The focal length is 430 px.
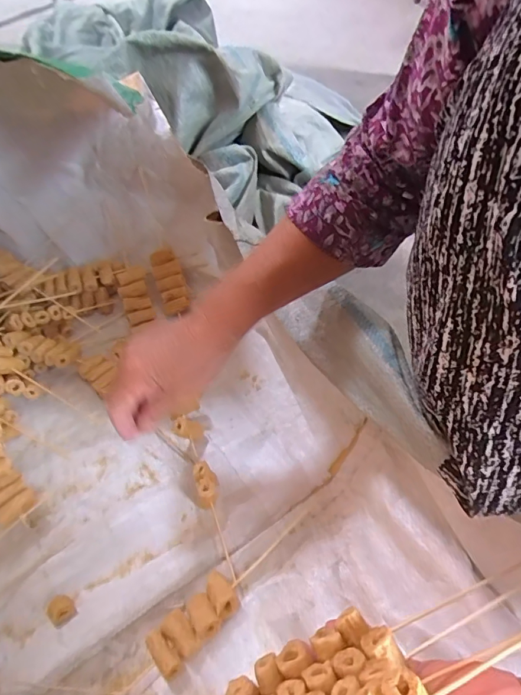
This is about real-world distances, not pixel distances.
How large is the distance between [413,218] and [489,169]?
7.62 inches

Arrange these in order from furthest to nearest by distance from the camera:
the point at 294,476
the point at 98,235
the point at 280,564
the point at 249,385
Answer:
the point at 98,235
the point at 249,385
the point at 294,476
the point at 280,564

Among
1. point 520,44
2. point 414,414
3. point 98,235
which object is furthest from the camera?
point 98,235

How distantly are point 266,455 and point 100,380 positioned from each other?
231mm

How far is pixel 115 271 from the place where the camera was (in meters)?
0.63

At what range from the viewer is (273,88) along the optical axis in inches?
30.59

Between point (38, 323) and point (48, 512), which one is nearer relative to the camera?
point (48, 512)

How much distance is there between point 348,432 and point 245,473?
0.12 meters

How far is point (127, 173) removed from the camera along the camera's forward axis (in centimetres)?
65.1

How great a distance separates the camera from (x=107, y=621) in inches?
14.72

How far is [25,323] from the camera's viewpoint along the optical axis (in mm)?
553

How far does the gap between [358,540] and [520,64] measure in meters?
0.37

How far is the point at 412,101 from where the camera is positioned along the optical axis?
0.26 metres

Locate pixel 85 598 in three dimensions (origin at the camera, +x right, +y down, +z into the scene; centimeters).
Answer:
(-15.9, 22.9, 39.4)

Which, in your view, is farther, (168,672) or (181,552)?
(181,552)

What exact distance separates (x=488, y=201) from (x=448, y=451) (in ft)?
0.62

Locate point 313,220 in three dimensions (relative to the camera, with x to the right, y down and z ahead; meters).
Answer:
(0.043, -0.102, 0.346)

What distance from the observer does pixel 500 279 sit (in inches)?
6.54

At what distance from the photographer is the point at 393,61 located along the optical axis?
181.4cm

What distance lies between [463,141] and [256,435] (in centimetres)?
39.1

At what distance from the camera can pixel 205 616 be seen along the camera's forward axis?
356 millimetres

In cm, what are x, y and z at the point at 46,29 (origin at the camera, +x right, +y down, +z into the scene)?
(-67.6, -100.2, 136.5)

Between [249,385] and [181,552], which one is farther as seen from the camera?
[249,385]
